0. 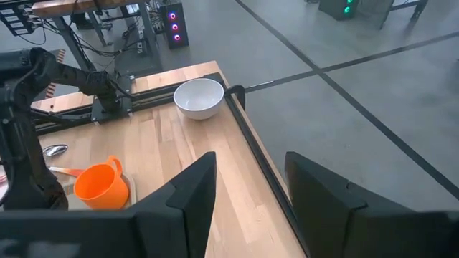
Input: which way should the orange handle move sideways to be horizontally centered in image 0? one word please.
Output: right
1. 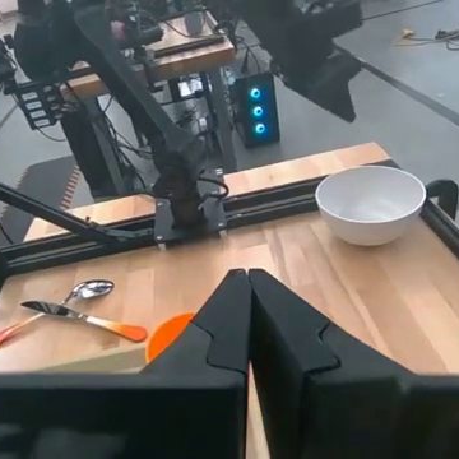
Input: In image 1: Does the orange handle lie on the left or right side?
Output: left
